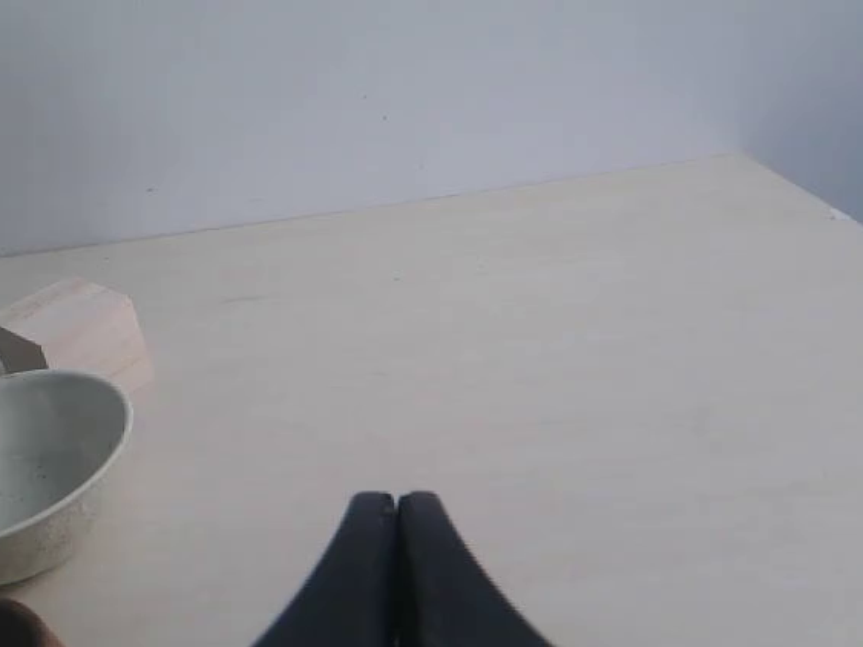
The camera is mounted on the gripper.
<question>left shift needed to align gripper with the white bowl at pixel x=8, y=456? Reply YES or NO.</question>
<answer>YES</answer>
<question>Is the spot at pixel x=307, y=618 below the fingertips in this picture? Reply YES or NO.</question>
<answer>YES</answer>
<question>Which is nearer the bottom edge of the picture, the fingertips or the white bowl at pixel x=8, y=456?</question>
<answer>the fingertips</answer>
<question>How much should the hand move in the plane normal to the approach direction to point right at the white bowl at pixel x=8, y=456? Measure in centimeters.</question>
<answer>19.8 left, 12.4 down</answer>
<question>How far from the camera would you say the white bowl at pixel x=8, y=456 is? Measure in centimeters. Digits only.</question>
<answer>40.0</answer>
